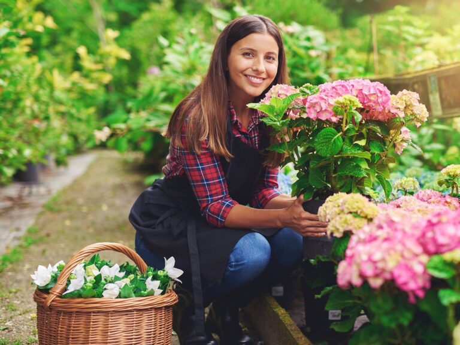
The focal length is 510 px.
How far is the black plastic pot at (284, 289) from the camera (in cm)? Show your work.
Edges: (294, 269), (286, 309)
Actual size ≈ 20.7 cm
Size in the image = √((294 − 286)² + (309 − 269)²) = 41 px
Distance = focal length × actual size ÷ size in the image = 510 × 20.7 ÷ 41 = 257.5 cm
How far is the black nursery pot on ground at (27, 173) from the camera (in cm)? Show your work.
Edges: (13, 176), (39, 176)
Actual size ≈ 33.9 cm
Size in the image = 39 − 13 = 26 px
Distance = focal length × actual size ÷ size in the image = 510 × 33.9 ÷ 26 = 665.0 cm
